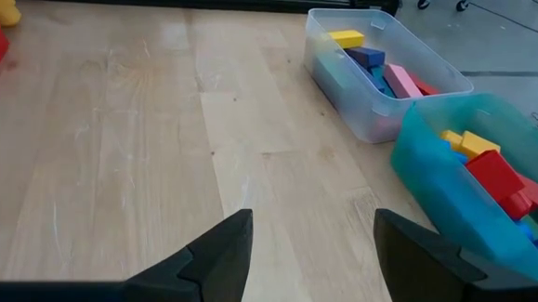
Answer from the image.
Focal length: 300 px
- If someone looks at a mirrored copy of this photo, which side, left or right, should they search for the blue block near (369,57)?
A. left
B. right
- A. left
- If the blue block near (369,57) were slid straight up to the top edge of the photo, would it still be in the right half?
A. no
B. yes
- B. yes
